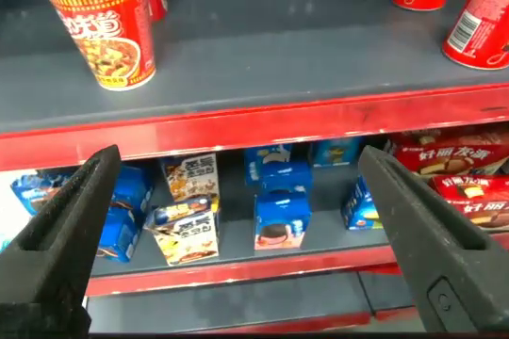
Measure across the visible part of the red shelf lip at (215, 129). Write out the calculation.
Physical size ~ 3.6 cm
Endpoints: (213, 111), (217, 145)
Size in pixels = sqrt((217 - 213)**2 + (145 - 111)**2) = 34 px
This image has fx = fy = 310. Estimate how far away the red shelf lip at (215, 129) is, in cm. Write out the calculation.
Distance = focal length * physical size / size in pixels = 310 * 3.6 / 34 = 32.8 cm
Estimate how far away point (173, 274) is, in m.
0.661
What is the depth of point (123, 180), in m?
0.679
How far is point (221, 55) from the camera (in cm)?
35.9
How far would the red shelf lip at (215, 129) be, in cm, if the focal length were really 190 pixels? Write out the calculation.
Distance = focal length * physical size / size in pixels = 190 * 3.6 / 34 = 20.1 cm
